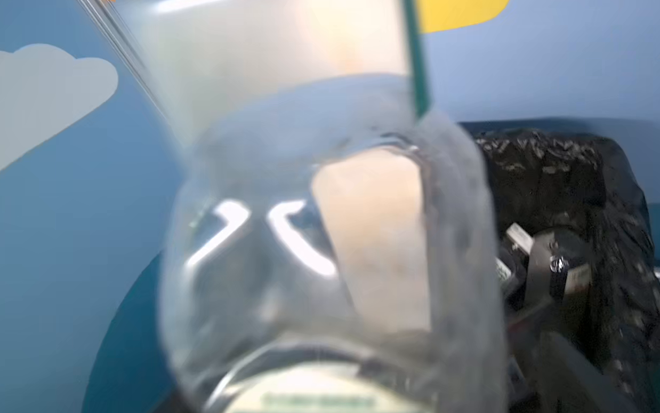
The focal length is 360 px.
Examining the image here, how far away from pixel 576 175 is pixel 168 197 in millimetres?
805

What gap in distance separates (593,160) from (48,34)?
868 mm

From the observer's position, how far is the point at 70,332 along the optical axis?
0.77 m

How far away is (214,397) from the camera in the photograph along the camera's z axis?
93mm

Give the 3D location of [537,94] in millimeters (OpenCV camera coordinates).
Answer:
(272, -136, 422)

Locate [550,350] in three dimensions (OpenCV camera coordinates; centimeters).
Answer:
(5.4, 3.3, 8.7)

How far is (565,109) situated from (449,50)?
0.17m

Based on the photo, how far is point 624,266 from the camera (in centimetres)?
25.2

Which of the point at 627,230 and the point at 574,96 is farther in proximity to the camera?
the point at 574,96

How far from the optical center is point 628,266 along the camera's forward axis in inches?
9.87

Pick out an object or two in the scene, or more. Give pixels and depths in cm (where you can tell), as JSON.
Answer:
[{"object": "bin", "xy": [588, 164], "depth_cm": 34.9}, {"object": "clear bottle", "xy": [328, 242]}]

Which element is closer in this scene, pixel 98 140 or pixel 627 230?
pixel 627 230

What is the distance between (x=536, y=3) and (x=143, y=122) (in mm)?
771

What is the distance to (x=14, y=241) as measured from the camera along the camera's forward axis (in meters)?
0.69

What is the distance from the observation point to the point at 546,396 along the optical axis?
3.55 inches

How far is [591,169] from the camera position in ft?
1.15

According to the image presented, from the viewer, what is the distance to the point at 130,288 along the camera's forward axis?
84.4 centimetres

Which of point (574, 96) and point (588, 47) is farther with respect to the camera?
point (574, 96)
